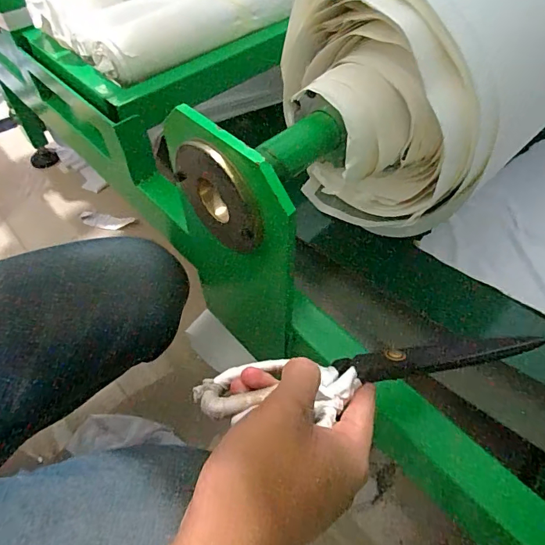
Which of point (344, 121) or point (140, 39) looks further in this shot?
point (140, 39)

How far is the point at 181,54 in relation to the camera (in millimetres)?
529

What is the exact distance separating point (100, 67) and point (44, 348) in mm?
365

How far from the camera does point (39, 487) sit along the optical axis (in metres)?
0.298

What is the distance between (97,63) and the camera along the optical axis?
21.54 inches

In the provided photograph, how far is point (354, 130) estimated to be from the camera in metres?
0.374

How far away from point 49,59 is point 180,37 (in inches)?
7.84

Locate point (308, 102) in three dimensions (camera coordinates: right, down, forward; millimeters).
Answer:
(36, -170, 404)

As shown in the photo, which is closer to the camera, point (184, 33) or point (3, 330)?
point (3, 330)

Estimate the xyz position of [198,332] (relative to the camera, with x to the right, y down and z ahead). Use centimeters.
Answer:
(-13.9, 10.7, 80.8)

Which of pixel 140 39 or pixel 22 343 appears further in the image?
pixel 140 39

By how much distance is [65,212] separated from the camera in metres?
1.019

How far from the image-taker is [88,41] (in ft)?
1.672

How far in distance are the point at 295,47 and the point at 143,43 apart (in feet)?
0.679

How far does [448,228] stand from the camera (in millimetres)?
578

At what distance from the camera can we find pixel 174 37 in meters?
0.524

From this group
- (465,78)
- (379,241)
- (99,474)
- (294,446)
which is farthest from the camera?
(379,241)

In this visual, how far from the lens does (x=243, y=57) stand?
562 mm

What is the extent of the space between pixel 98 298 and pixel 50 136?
2.651 feet

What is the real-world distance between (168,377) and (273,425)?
1.933 feet

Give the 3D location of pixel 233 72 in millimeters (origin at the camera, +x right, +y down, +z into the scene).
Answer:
(-54, -283, 563)

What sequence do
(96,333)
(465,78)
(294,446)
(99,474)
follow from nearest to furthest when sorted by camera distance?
(294,446) → (99,474) → (465,78) → (96,333)

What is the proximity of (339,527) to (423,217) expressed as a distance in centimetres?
48.3
